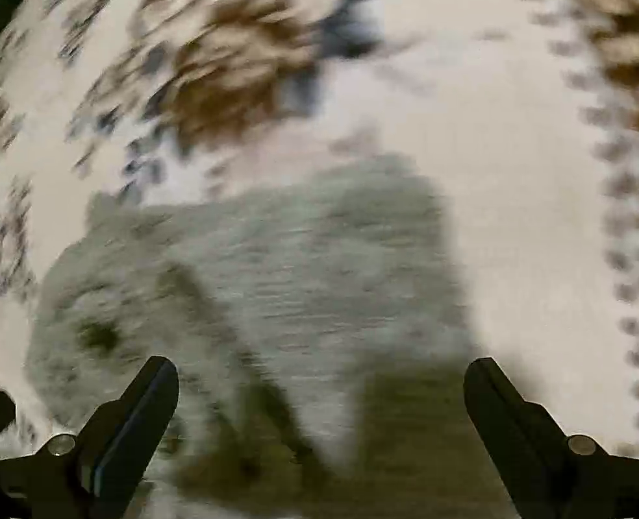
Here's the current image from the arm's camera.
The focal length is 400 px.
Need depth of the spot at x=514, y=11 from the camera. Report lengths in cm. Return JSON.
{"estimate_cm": 10}

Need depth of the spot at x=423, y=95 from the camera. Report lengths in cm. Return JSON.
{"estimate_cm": 12}

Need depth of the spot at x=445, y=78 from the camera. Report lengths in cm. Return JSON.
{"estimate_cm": 11}

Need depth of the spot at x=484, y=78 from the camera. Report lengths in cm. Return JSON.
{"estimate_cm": 11}

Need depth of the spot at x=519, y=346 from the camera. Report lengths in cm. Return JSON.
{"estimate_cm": 10}

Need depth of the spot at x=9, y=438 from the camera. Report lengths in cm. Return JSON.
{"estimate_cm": 28}

